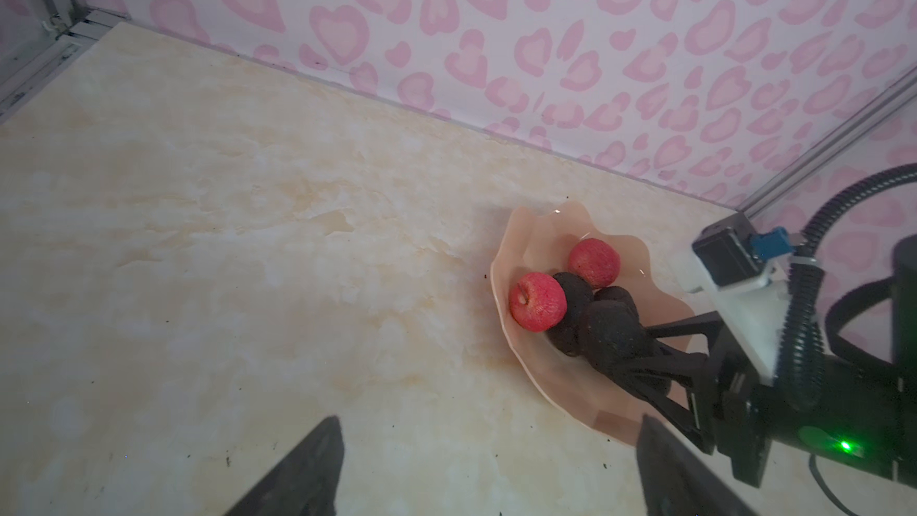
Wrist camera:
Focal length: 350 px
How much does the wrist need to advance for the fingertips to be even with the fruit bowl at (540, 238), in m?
About 0.303 m
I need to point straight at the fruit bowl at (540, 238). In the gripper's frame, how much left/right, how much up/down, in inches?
Right: 2.6 in, down: 3.8 in
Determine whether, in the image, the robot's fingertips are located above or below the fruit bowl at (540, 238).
Below
